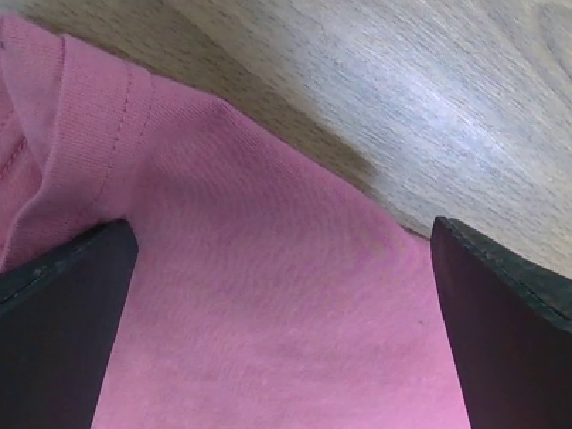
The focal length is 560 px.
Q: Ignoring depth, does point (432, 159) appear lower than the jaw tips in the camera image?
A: no
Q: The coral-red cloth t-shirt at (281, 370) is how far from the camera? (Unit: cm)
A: 17.9 cm
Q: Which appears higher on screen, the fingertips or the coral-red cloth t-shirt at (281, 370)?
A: the fingertips
